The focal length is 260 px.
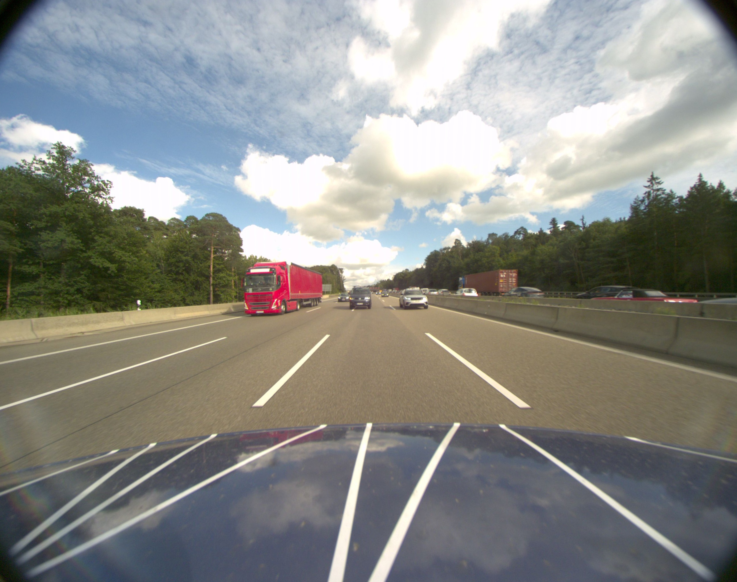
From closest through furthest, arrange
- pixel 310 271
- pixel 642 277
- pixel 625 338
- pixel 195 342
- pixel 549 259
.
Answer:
pixel 625 338
pixel 195 342
pixel 310 271
pixel 642 277
pixel 549 259

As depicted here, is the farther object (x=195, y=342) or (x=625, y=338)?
(x=195, y=342)

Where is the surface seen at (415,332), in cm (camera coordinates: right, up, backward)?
(178, -151, -1012)

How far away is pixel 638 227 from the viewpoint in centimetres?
4490

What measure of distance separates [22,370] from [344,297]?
34.9m

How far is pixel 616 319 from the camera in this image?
6.84 m

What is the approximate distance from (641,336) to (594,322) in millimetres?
1372

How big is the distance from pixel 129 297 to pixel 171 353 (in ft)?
149

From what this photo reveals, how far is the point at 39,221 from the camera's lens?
105 feet

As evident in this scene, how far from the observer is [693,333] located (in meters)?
5.20

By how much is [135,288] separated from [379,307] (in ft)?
157

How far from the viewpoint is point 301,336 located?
997cm

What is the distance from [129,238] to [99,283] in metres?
8.25

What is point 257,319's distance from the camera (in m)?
16.8

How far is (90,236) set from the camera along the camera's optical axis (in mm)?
31523

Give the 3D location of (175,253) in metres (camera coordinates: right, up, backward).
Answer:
(-42.62, 8.82, -56.62)

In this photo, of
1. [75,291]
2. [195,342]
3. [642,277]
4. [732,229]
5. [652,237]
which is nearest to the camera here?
[195,342]

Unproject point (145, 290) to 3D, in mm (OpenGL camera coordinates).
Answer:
(-34299, 517, -39593)

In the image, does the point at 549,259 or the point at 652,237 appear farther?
the point at 549,259

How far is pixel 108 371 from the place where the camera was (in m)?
5.96

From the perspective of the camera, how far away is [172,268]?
53755mm

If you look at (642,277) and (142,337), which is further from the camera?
(642,277)

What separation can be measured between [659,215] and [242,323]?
216ft
